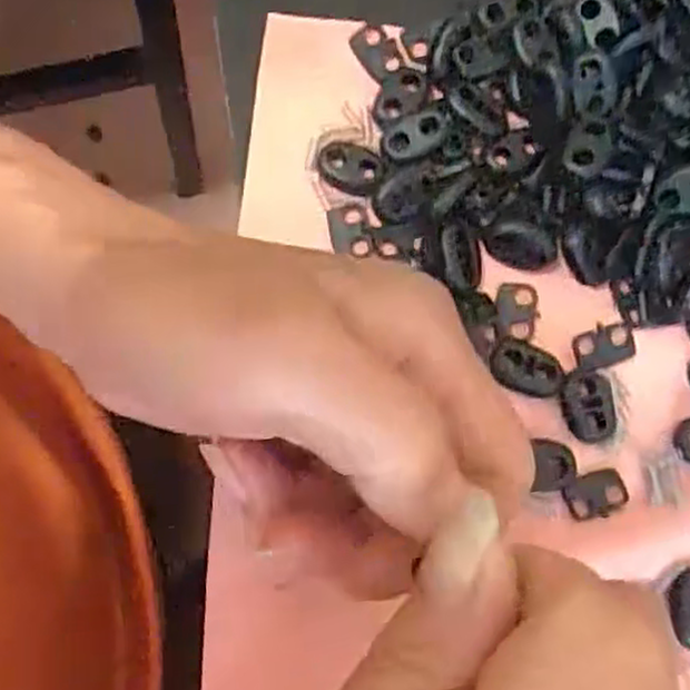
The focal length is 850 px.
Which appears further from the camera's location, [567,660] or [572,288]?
[572,288]

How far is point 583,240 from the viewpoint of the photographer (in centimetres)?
26.2

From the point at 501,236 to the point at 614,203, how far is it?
0.113 feet

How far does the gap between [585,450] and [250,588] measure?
105 mm

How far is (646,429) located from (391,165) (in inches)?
4.32

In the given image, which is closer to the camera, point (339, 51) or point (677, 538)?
point (677, 538)

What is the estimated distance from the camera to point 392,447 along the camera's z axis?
0.16m

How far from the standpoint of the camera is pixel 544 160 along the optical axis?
261 mm

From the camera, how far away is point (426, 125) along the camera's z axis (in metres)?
0.27

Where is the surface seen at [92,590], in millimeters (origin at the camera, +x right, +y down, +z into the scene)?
(-100, 98, 331)

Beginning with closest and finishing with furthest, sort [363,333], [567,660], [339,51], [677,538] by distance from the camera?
[567,660]
[363,333]
[677,538]
[339,51]

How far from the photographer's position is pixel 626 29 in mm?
269

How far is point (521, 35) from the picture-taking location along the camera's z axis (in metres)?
0.27

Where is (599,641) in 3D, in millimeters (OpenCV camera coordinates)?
(39, 45, 132)

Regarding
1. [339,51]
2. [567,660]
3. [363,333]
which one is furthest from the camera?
[339,51]

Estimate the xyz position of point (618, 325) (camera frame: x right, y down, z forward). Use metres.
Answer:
(0.082, -0.006, 0.262)

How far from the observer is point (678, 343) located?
264 millimetres

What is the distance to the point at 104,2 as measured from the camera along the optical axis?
0.26m

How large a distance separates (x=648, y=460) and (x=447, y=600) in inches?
5.04

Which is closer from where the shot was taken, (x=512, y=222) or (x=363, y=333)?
(x=363, y=333)

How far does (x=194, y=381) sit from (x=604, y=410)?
14.2 centimetres

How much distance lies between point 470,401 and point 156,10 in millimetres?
169

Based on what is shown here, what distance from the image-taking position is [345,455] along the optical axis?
0.16 m
